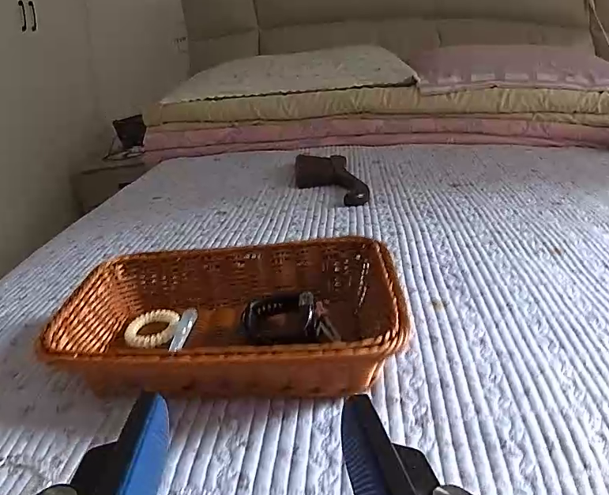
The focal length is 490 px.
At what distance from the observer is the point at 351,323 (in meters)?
0.44

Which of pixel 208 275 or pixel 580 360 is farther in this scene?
pixel 208 275

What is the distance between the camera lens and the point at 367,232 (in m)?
0.66

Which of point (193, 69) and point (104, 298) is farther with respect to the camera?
point (193, 69)

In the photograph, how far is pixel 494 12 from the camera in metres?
1.57

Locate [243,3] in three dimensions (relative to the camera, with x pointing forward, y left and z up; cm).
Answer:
(167.2, 21.0, 92.9)

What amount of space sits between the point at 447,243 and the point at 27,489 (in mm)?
534

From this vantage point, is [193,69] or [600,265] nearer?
[600,265]

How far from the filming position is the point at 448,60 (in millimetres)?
1261

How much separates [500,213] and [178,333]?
52.9 centimetres

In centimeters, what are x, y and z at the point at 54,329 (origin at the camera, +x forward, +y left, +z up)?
(35.7, 20.5, -6.6)

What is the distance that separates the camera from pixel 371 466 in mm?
91

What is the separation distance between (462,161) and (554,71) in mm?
510

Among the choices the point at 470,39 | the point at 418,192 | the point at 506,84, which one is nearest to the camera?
the point at 418,192

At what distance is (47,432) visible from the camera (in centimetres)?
32.7

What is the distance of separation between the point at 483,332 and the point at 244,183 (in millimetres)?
642

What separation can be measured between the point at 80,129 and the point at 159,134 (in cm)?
82.2

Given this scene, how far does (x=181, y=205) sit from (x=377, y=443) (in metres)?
0.80

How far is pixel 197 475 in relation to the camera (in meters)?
0.29

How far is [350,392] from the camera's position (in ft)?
1.15

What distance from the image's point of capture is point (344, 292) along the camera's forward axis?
471 millimetres

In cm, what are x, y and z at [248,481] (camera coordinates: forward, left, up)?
(28.4, 3.4, -14.9)

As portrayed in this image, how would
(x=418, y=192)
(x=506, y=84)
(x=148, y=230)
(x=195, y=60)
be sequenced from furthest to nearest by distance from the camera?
(x=195, y=60) → (x=506, y=84) → (x=418, y=192) → (x=148, y=230)
